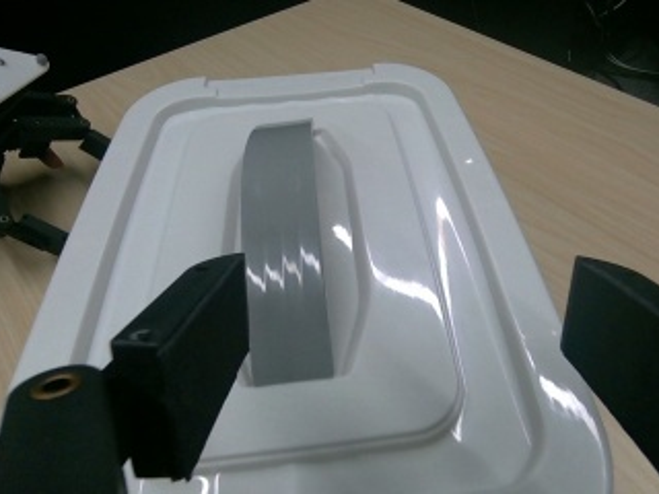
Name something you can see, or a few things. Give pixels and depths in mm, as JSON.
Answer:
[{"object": "grey handle", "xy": [281, 268], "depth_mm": 146}, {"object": "white lid", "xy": [421, 248], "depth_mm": 168}]

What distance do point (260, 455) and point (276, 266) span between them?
56mm

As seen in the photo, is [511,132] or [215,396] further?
[511,132]

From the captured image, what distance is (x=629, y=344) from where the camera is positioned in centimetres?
7.5

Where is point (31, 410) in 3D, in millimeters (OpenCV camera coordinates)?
(-35, 20, 56)

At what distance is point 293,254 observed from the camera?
0.148 metres

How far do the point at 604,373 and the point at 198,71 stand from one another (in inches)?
20.73

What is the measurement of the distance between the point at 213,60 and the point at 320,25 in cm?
14.8

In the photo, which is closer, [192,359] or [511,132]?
[192,359]

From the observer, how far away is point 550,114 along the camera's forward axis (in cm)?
42.8

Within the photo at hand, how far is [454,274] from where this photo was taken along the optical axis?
6.26 inches

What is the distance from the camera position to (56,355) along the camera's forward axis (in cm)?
13.9

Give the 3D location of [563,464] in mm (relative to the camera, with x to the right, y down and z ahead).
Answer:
(61, 57, 112)

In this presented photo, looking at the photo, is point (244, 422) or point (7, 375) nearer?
point (244, 422)

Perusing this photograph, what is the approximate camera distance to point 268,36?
0.565 meters

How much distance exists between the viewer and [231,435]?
0.125 meters

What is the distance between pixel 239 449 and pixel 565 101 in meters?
0.461

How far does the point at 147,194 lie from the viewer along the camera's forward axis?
0.206 metres
